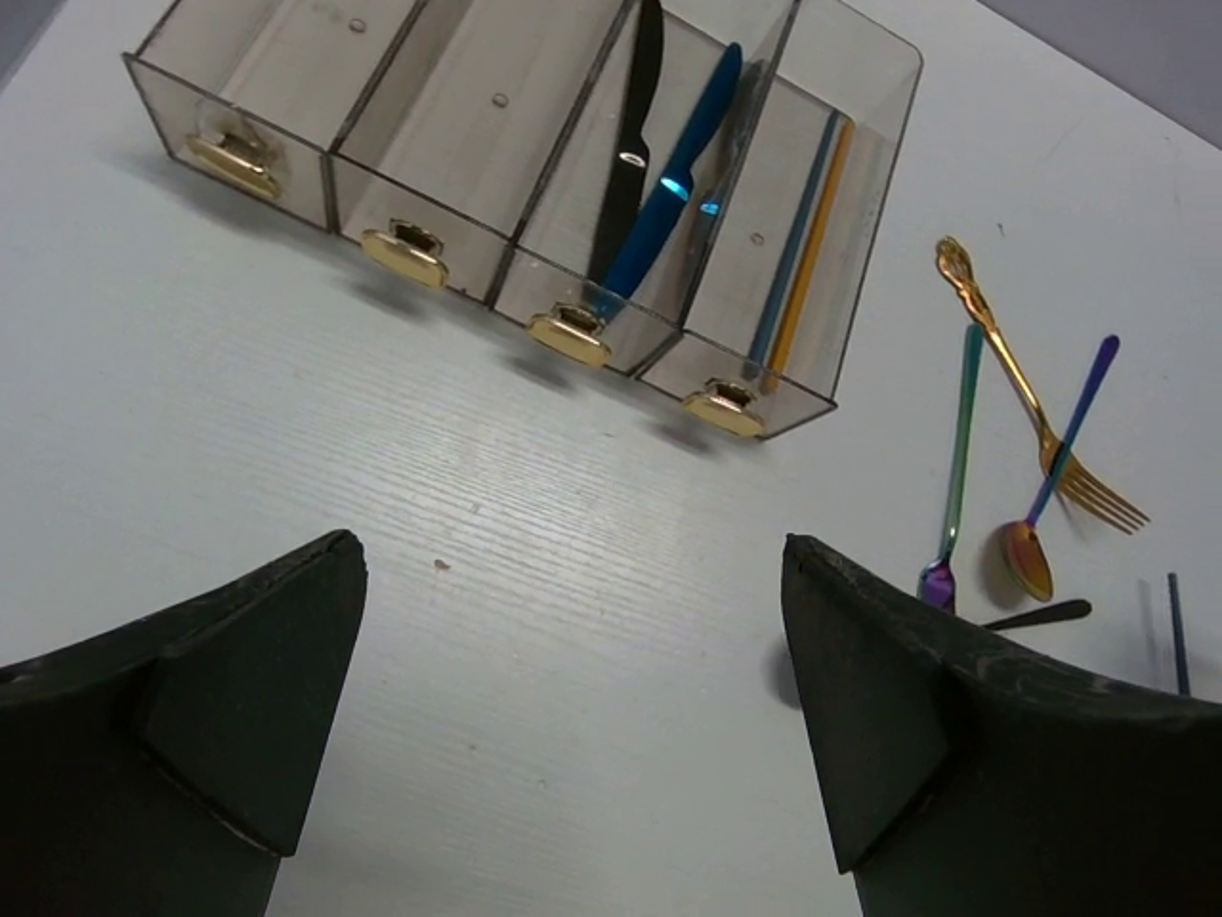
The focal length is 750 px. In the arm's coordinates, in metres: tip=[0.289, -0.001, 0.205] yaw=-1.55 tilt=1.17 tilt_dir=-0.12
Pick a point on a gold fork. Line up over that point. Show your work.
Gold fork: pixel (1083, 488)
Spot straight below the gripper: (443, 613)
Error right in the picture ≈ 0.375 m
Error up in the picture ≈ 0.083 m
Picture right, in the arm's axes = (cos(yaw), sin(yaw)) = (cos(-1.55), sin(-1.55)) = (0.021, -1.000)
Picture up, in the arm's axes = (-sin(yaw), cos(yaw)) = (1.000, 0.021)
Move = error right × picture right + error up × picture up = 0.375 × (0.021, -1.000) + 0.083 × (1.000, 0.021) = (0.091, -0.373) m
Target = tip + move = (0.289, -0.001) + (0.091, -0.373) = (0.380, -0.374) m
Length of the move = √(0.091² + (-0.373)²) = 0.384 m
Lined up to begin with (within 0.02 m)? 0.384 ≥ 0.02, so no
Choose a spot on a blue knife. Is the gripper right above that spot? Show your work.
Blue knife: pixel (655, 224)
Spot straight below the gripper: (443, 613)
Error right in the picture ≈ 0.097 m
Error up in the picture ≈ 0.205 m
Picture right, in the arm's axes = (cos(yaw), sin(yaw)) = (cos(-1.55), sin(-1.55)) = (0.021, -1.000)
Picture up, in the arm's axes = (-sin(yaw), cos(yaw)) = (1.000, 0.021)
Move = error right × picture right + error up × picture up = 0.097 × (0.021, -1.000) + 0.205 × (1.000, 0.021) = (0.207, -0.093) m
Target = tip + move = (0.289, -0.001) + (0.207, -0.093) = (0.496, -0.094) m
Length of the move = √(0.207² + (-0.093)²) = 0.227 m
Lined up (within 0.02 m)? 0.227 ≥ 0.02, so no
